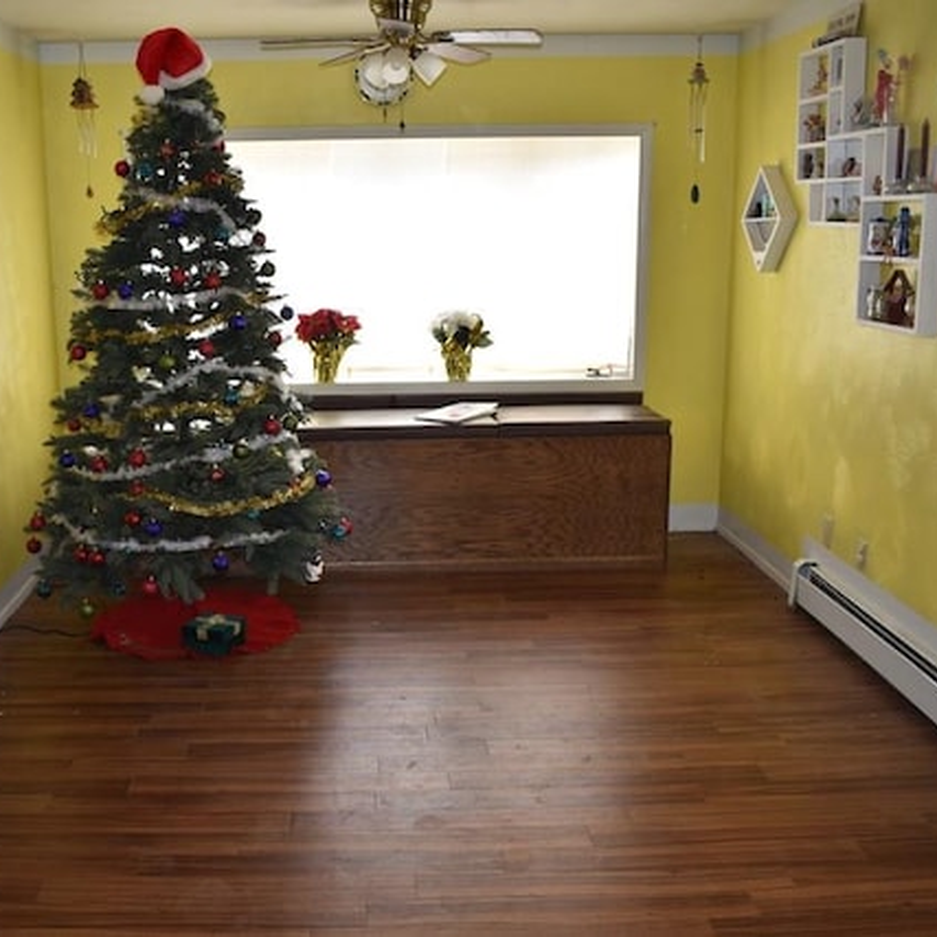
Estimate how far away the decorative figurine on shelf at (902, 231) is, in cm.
375.4
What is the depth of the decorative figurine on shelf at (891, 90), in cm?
392.3
